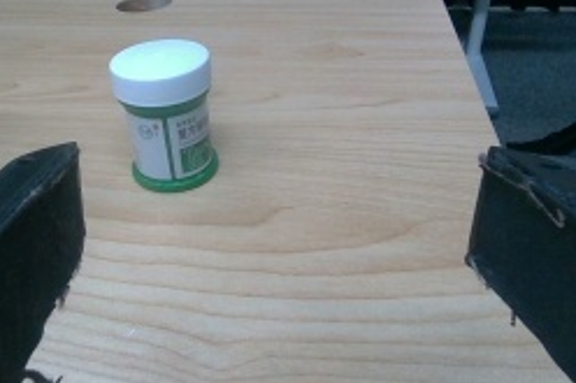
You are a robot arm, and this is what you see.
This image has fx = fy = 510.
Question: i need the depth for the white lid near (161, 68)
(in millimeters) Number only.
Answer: 195

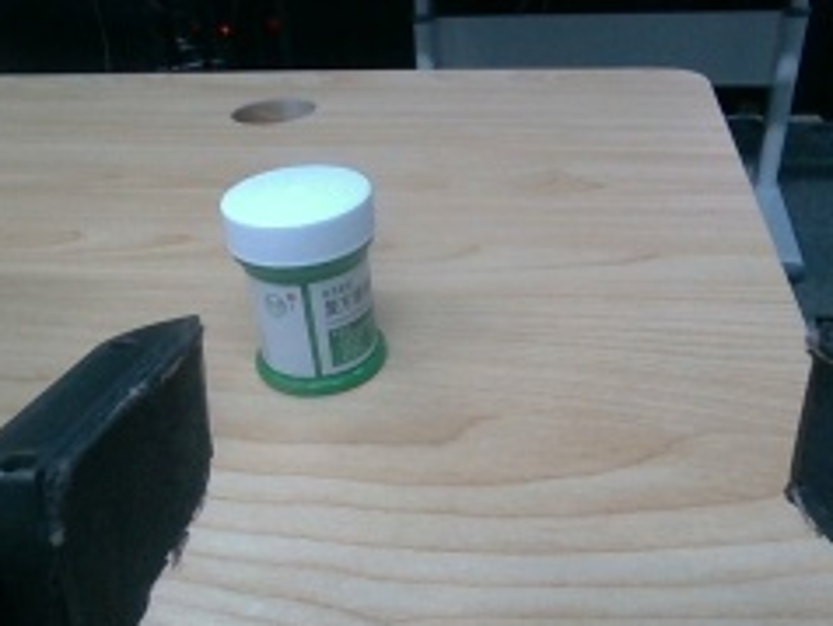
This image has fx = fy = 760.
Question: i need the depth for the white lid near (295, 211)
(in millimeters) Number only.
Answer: 194

